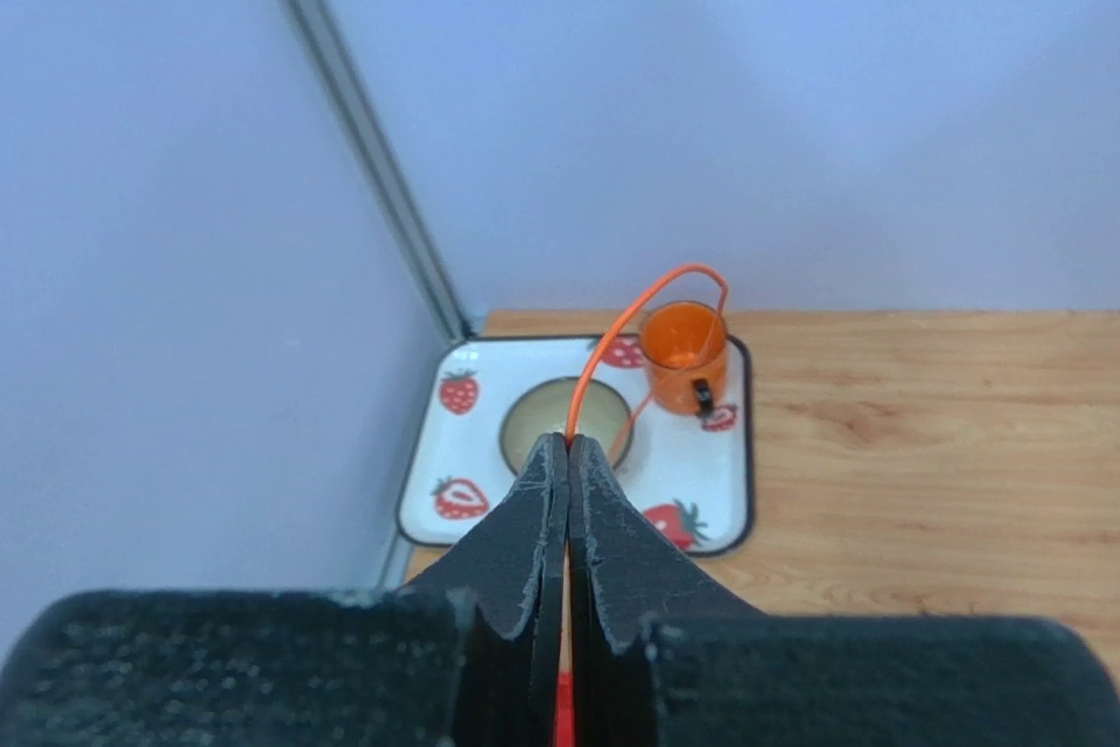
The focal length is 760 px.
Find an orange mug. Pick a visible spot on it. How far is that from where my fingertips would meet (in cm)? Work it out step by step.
Where the fingertips would meet: at (571, 456), depth ≈ 14.9 cm
Orange mug: at (681, 336), depth ≈ 78.3 cm
Forward = object depth - fingertip depth = 78.3 - 14.9 = 63.4 cm
Right of the fingertips ≈ 11.1 cm
Down from the fingertips ≈ -4.3 cm
Straight-line distance = sqrt(forward^2 + right^2 + down^2) = sqrt(63.4^2 + 11.1^2 + (-4.3)^2) = 64.5 cm
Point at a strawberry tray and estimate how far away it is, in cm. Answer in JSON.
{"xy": [686, 465], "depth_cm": 75.2}
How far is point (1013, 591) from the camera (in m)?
0.624
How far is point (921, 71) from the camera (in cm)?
61.6
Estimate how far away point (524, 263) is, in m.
0.869
